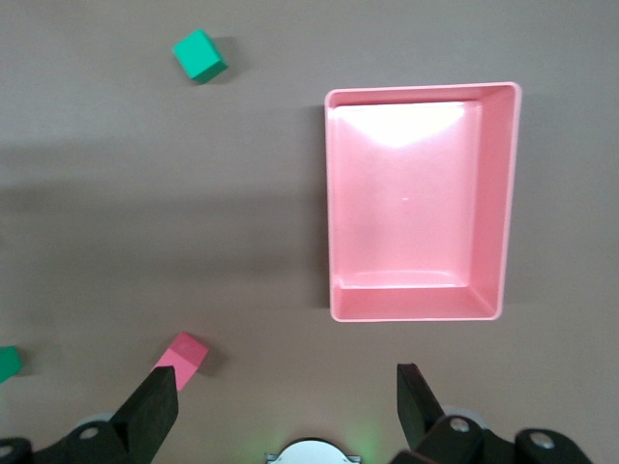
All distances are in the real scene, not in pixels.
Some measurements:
the point at (545, 182) / the point at (214, 18) distance: 56 centimetres
the point at (166, 261) z-depth: 65 centimetres
the point at (203, 408) depth (from camera): 72 centimetres
the point at (583, 175) range from camera: 57 centimetres
the point at (578, 365) z-depth: 65 centimetres
the point at (214, 18) camera distance: 55 centimetres
